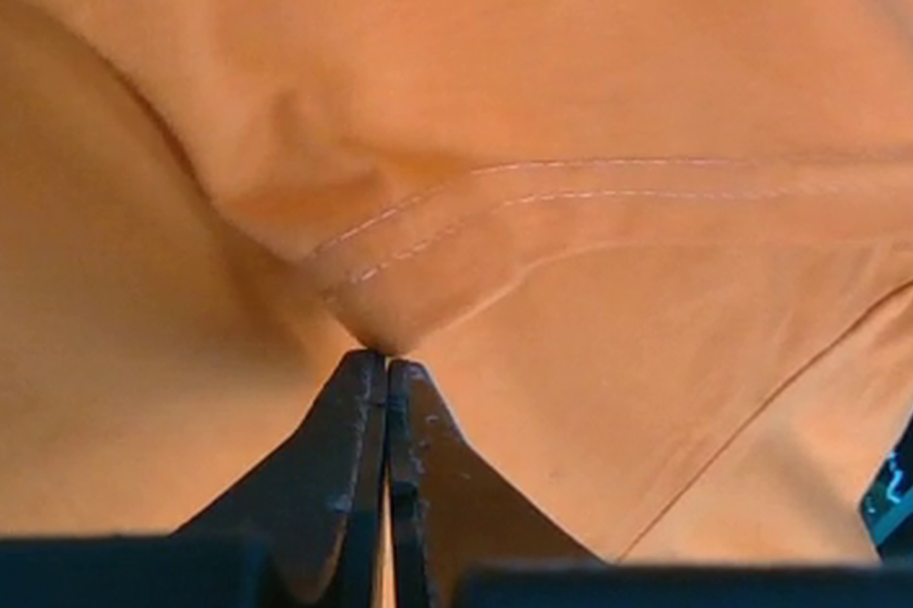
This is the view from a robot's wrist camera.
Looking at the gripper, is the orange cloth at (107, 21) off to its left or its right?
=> Left.
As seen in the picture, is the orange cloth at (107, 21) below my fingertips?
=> No.
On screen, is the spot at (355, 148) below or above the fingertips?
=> Above.
